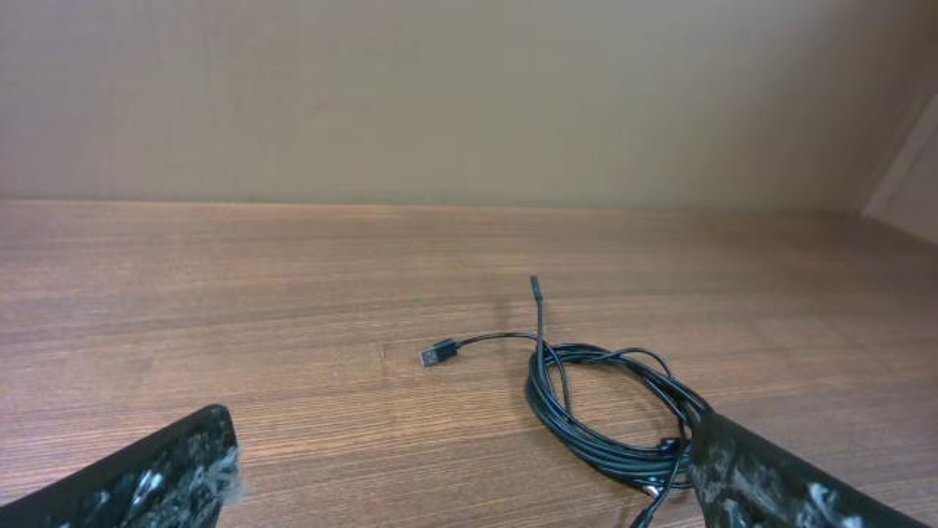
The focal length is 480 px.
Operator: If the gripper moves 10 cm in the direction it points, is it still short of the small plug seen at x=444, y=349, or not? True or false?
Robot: true
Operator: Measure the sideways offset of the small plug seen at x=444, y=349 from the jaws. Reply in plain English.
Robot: Lining my fingers up with the small plug seen at x=444, y=349 takes a sideways move of 2 cm left.
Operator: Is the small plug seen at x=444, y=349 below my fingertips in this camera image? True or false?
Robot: False.
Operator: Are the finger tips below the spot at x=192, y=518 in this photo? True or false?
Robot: False.
